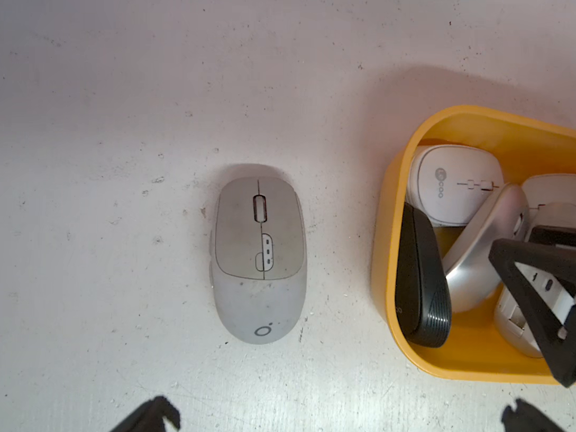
How far is the white mouse at (257, 238) from where the picture was taken?
1) 9.0 inches 2) 5.3 inches
Answer: 1
What gripper opening do I need for the white mouse at (257, 238)?
1) 1.5 inches 2) 2.3 inches
Answer: 2
